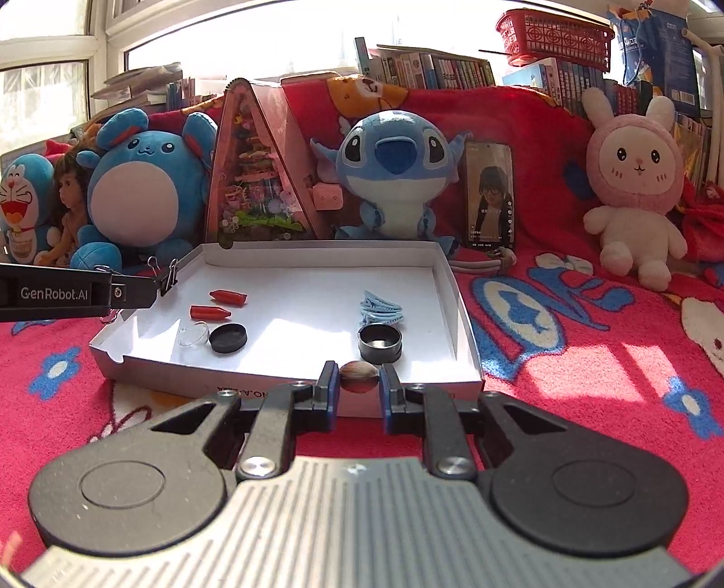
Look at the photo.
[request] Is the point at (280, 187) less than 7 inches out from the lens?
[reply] no
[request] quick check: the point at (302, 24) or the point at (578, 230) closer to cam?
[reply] the point at (578, 230)
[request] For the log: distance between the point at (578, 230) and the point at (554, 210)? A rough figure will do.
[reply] 2 inches
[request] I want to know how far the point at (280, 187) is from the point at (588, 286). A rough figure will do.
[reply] 16 inches
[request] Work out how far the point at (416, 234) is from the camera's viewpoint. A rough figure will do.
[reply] 16 inches
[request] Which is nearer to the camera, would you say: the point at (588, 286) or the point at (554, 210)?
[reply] the point at (588, 286)
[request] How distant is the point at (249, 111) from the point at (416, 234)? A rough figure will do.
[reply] 10 inches
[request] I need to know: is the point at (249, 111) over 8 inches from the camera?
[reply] yes
